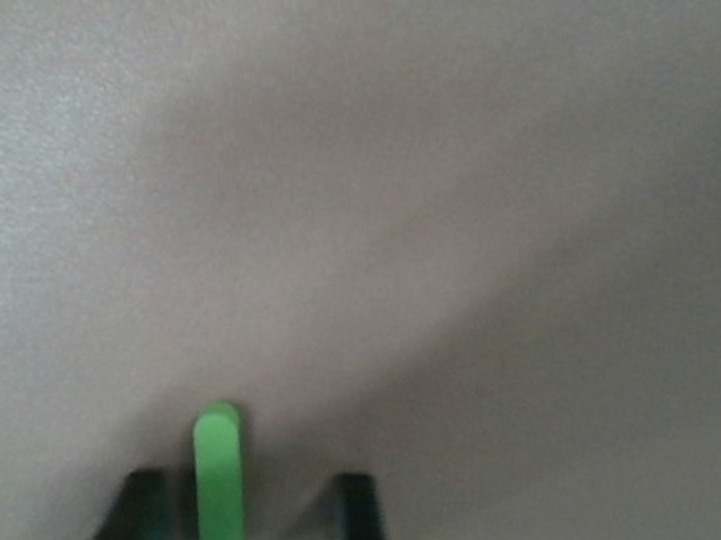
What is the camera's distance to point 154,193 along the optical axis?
0.473ft

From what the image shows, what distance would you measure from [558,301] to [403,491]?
1.96 inches

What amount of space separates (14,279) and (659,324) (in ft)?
0.42

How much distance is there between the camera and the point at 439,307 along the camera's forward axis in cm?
15.2

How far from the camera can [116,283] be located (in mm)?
147

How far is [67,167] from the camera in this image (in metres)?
0.14

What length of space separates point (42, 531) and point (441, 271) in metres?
0.10

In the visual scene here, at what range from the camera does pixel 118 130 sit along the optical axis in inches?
5.57

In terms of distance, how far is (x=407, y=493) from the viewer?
159mm

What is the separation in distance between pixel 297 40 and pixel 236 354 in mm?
62

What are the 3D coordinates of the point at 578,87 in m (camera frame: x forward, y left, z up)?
(0.146, -0.041, 0.035)

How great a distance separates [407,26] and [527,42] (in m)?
0.02

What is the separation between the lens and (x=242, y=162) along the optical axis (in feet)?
0.47

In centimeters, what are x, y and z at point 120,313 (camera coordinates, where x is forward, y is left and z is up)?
(14.8, 4.8, -0.9)

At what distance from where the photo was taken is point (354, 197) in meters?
0.15

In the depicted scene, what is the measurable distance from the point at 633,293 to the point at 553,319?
0.65 inches

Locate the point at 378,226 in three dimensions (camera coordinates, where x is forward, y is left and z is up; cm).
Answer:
(14.8, -0.3, 0.8)

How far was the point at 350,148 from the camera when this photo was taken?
14.5cm
